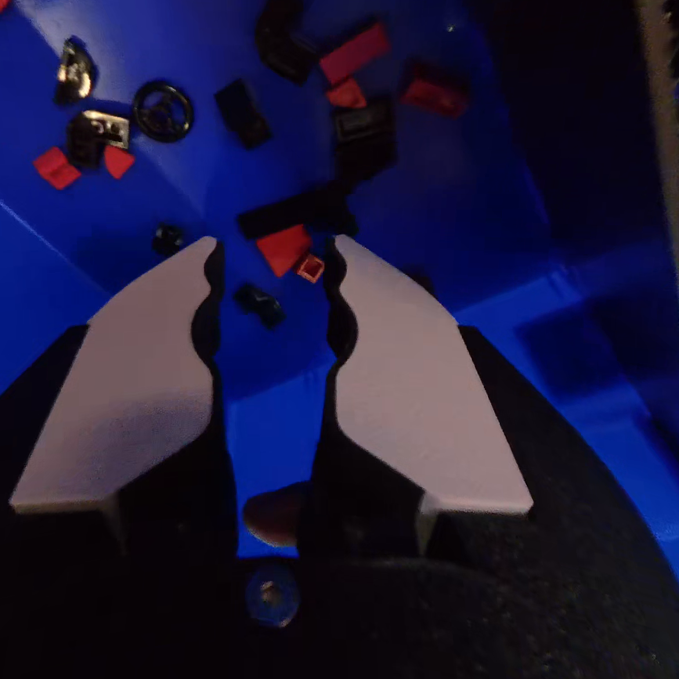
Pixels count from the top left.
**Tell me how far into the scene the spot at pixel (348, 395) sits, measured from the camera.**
81 millimetres.

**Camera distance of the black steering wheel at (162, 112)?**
106 millimetres.

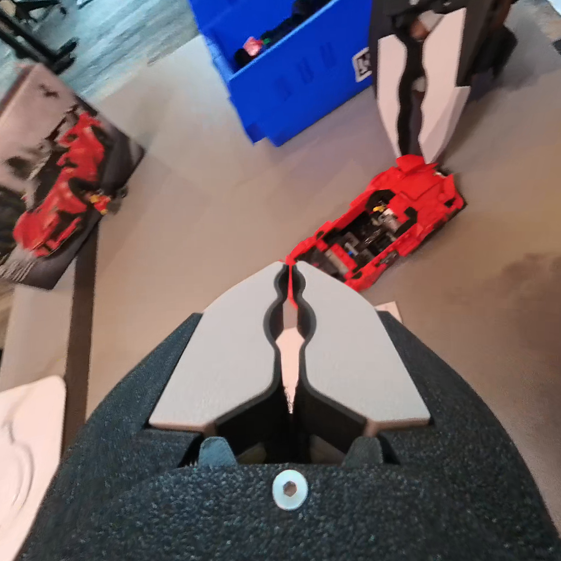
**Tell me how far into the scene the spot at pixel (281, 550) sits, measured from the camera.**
43 millimetres.

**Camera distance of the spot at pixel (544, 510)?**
48 millimetres.

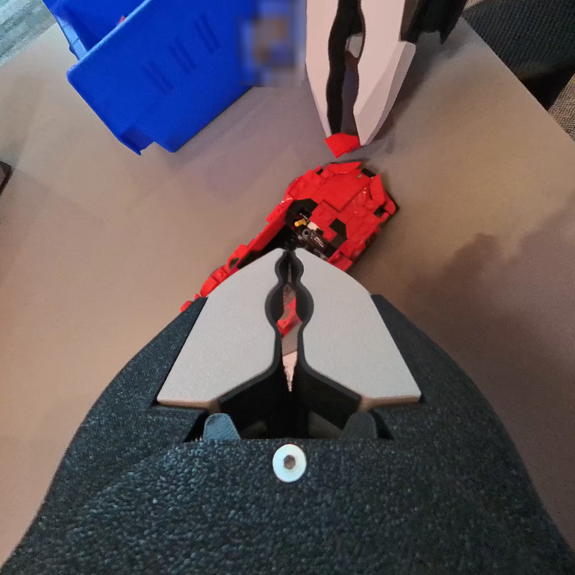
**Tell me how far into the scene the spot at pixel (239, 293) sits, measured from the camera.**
98 millimetres.

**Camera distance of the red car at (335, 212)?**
184 millimetres.

